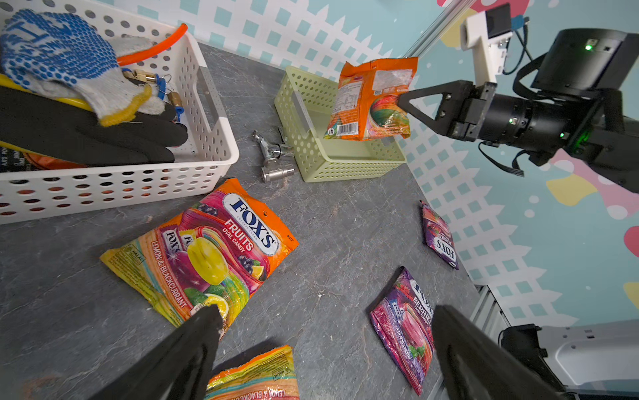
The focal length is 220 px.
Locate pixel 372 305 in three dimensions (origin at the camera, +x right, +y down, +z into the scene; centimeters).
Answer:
(8.8, 18.4, 39.2)

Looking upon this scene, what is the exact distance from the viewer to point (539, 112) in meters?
0.273

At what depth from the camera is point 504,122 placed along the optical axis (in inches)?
11.08

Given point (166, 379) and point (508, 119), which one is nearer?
point (166, 379)

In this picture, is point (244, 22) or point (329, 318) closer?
point (329, 318)

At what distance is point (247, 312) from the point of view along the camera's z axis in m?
0.272

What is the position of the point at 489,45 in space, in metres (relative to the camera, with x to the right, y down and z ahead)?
(0.204, -0.170, 0.273)

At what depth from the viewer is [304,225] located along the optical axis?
1.265 ft

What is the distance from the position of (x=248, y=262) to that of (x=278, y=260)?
48mm

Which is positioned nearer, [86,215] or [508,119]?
[86,215]

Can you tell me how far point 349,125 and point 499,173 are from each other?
55.7 cm

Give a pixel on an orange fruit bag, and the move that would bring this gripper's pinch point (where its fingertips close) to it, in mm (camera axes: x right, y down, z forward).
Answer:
(369, 100), offset (74, -186, 254)

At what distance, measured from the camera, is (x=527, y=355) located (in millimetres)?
385

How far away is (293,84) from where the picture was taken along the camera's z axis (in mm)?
411

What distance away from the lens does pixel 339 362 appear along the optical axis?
12.22 inches

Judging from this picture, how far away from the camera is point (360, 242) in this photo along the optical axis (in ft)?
1.471

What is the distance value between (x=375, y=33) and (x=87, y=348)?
2.685 ft

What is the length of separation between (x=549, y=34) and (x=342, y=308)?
0.791 metres
